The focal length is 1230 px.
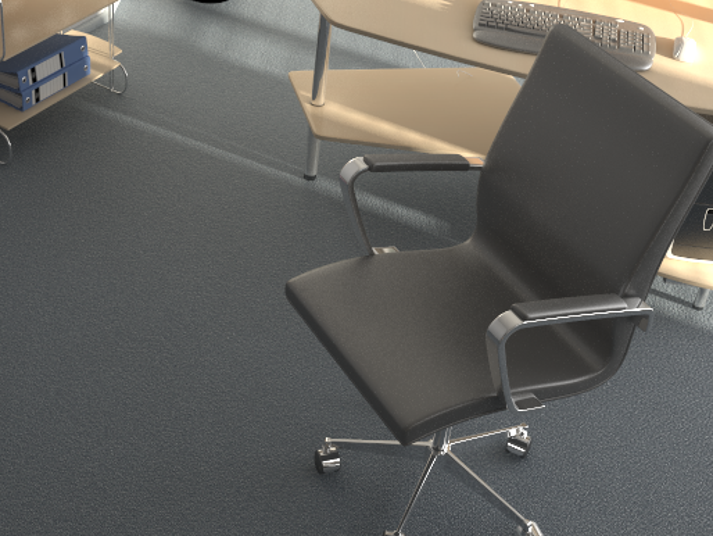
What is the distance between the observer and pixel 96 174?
3.84 m

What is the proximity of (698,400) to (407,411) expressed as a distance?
48.0 inches

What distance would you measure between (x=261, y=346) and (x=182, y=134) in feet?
3.48

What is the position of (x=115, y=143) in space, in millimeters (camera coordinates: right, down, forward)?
(-792, -408, 3992)

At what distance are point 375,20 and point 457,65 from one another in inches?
55.2

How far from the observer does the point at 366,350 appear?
254 cm

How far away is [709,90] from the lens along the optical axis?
315cm

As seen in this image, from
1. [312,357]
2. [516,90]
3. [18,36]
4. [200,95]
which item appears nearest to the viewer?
[312,357]

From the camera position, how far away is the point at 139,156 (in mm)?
3948

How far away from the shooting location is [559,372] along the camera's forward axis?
2.61 m

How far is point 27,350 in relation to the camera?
319 cm

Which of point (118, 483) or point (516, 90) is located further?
point (516, 90)

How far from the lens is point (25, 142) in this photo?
3943mm

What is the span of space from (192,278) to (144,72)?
1174 millimetres

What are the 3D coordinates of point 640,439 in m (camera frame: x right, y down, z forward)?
(0.71, 0.42, 3.21)

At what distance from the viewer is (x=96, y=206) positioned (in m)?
3.71

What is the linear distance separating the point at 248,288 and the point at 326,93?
72cm

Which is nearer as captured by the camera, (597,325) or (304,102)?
(597,325)

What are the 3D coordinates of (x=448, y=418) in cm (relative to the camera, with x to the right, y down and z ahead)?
(18, 29, 244)

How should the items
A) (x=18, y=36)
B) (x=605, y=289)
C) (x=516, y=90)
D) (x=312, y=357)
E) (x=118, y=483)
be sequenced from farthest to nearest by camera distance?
(x=516, y=90)
(x=18, y=36)
(x=312, y=357)
(x=118, y=483)
(x=605, y=289)

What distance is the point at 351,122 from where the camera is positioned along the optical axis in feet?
12.2

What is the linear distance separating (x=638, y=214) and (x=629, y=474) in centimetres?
88

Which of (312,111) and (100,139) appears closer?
(312,111)
